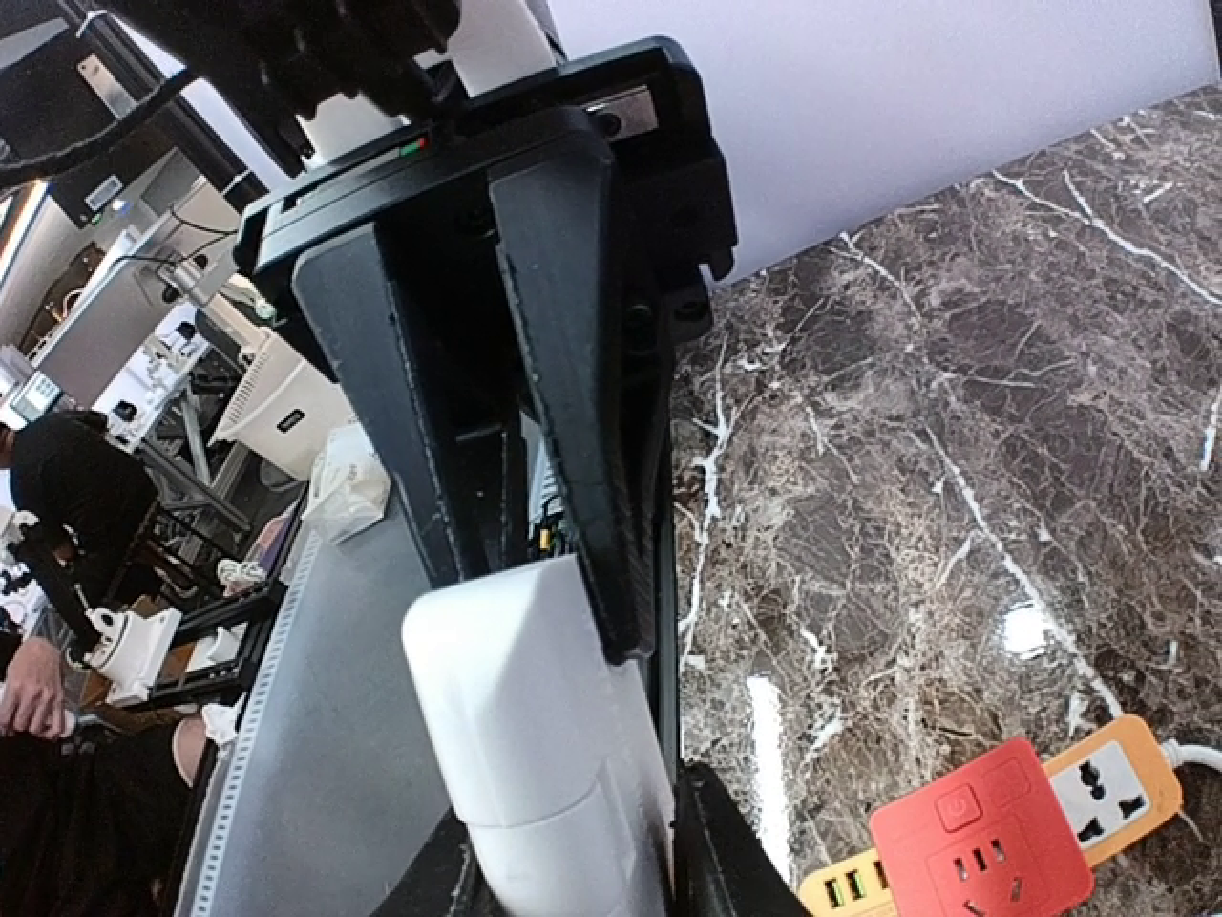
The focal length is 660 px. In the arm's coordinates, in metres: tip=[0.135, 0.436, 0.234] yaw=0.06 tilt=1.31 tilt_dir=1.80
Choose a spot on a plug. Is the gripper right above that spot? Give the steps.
Plug: at (1117, 791)
Spot straight below the gripper: (855, 894)
Error right in the image ≈ 0.112 m
Error up in the image ≈ 0.006 m
Image right, in the arm's axes = (cos(yaw), sin(yaw)) = (cos(0.06), sin(0.06)) = (0.998, 0.060)
Image up, in the arm's axes = (-sin(yaw), cos(yaw)) = (-0.060, 0.998)
Move = error right * image right + error up * image up = 0.112 * (0.998, 0.060) + 0.006 * (-0.060, 0.998) = (0.111, 0.013) m
Target = tip + move = (0.135, 0.436) + (0.111, 0.013) = (0.246, 0.449) m
Length of the move = sqrt(0.111^2 + 0.013^2) = 0.112 m
Lined up (within 0.02 m)? 0.112 >= 0.02, so no
